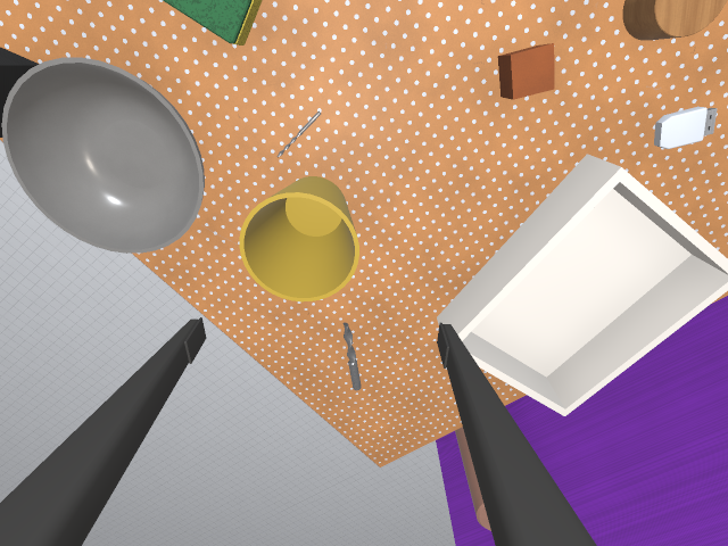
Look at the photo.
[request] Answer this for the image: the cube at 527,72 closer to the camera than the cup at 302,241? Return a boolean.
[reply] True
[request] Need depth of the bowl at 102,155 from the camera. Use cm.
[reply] I'd estimate 30.9 cm.
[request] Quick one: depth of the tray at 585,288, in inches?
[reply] 14.5 in, roughly.
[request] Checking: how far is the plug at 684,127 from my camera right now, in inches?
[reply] I'd say 11.5 in.
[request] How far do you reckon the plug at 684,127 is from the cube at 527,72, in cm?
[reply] My estimate is 13.9 cm.
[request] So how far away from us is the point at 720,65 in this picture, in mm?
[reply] The camera is 283 mm from the point at 720,65.
